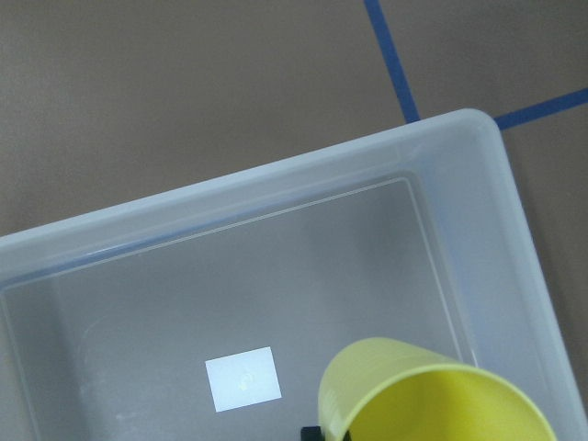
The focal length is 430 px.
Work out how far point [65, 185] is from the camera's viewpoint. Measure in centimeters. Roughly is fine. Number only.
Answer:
29
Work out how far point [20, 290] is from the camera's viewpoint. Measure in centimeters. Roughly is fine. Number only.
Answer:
29
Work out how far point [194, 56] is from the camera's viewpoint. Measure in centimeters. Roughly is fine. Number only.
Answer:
29
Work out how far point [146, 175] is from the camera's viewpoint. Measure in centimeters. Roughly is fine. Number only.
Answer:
29
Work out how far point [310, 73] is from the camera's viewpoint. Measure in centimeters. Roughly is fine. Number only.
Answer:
29
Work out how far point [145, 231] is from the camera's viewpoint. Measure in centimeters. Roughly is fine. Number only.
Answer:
28
